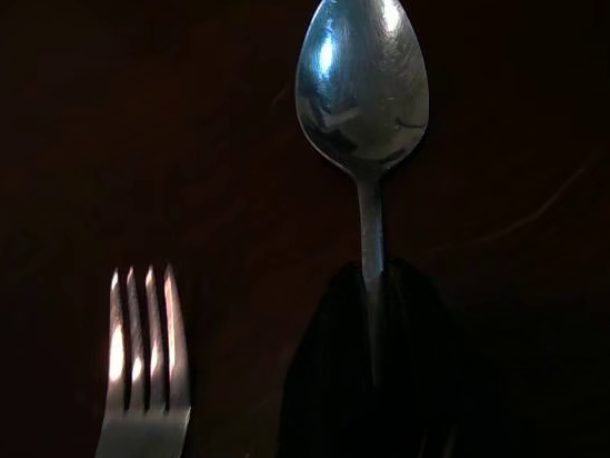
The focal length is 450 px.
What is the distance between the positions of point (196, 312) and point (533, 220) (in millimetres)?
91

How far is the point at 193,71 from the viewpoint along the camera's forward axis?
15.4 cm

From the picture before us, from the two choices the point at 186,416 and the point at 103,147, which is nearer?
the point at 186,416

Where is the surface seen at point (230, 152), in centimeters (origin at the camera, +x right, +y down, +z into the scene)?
(-2.3, -2.4, 13.7)

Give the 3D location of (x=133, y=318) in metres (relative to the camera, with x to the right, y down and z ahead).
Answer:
(-0.046, 0.024, 0.121)

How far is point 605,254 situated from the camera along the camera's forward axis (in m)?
0.10

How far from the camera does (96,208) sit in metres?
0.14

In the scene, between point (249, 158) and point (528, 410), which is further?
point (249, 158)

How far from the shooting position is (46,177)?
15.2cm

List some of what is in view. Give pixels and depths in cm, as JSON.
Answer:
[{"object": "spoon", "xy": [362, 72], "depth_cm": 11.2}, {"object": "fork tines", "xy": [157, 347], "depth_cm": 11.6}]

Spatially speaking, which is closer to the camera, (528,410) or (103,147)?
(528,410)

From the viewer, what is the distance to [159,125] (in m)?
0.15

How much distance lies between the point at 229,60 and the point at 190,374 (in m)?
0.10

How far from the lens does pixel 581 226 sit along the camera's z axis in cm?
10.5

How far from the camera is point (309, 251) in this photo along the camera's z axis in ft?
0.39

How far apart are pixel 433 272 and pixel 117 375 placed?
85 mm

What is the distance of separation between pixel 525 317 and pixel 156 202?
107mm

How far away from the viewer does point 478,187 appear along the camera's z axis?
0.378ft
